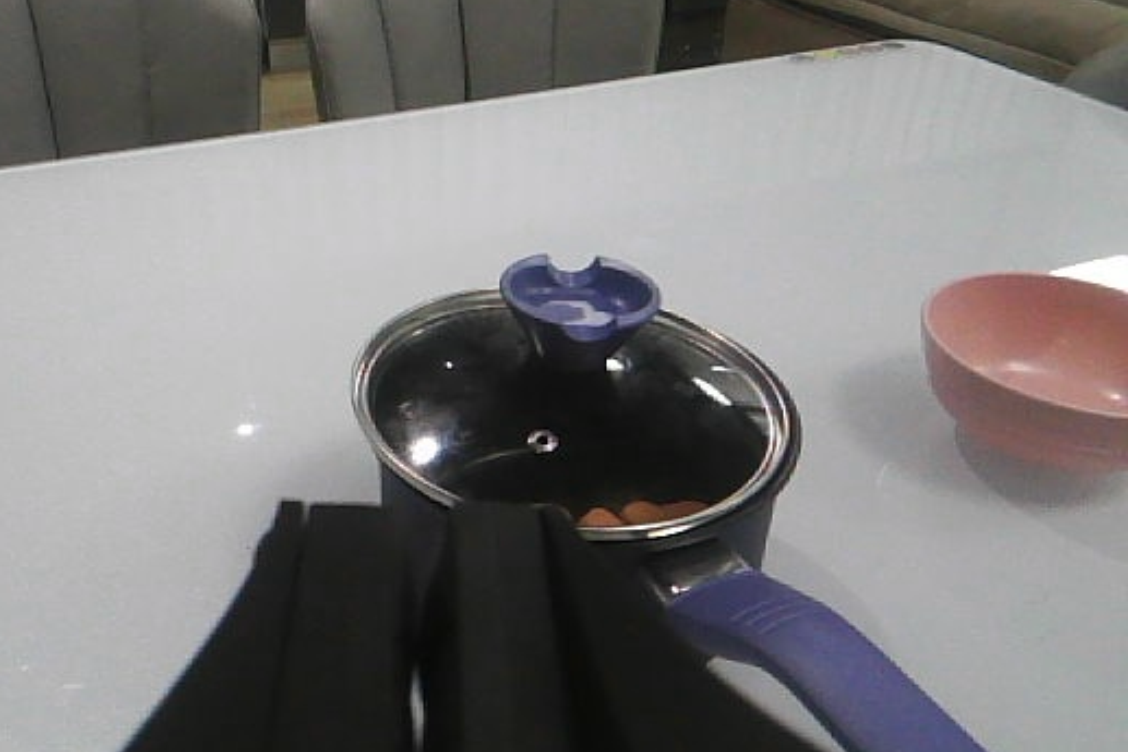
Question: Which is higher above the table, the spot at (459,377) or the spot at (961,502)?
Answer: spot at (459,377)

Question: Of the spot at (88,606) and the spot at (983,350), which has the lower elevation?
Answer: spot at (88,606)

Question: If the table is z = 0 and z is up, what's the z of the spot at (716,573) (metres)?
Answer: 0.075

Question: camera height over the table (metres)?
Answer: 0.333

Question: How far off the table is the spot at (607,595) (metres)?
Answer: 0.260

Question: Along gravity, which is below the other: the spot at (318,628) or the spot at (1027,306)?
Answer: spot at (1027,306)

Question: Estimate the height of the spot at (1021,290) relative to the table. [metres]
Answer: 0.055

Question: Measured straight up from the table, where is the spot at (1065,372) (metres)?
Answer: 0.018

